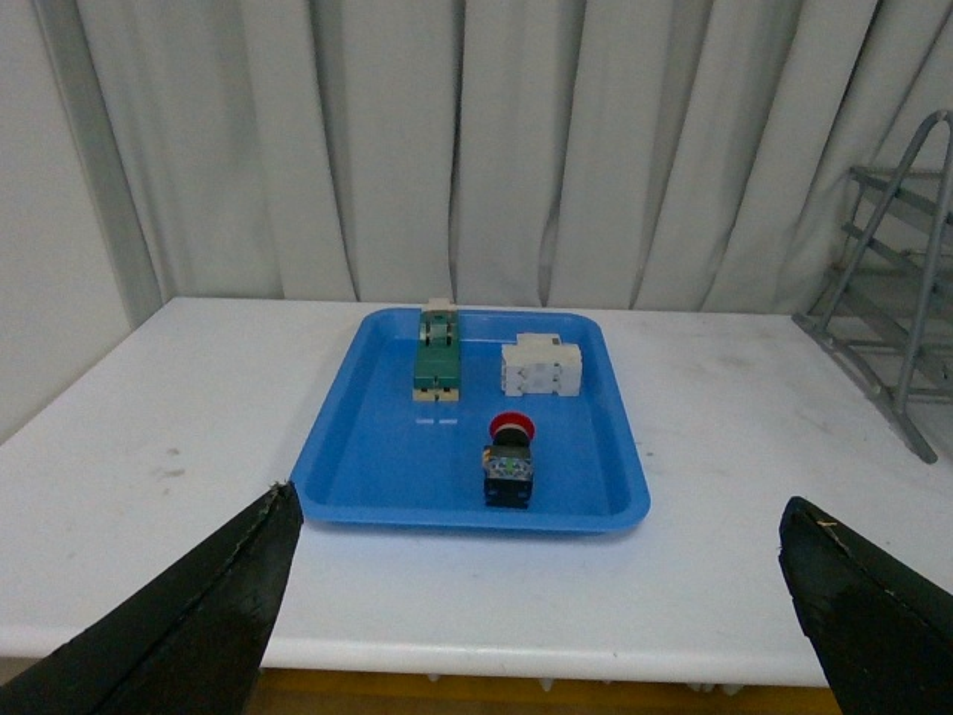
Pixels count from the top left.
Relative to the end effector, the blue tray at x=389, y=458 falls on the left.
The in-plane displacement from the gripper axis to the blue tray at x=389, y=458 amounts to 82 mm to the left and 252 mm down.
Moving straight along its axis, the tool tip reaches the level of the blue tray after 324 mm.
